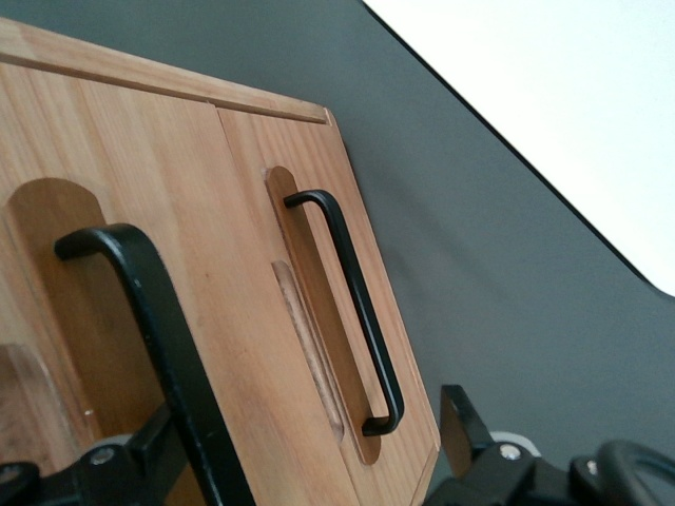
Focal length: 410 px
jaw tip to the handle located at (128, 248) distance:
0.08 meters.
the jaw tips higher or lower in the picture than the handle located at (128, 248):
Lower.
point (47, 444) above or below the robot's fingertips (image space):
Below.
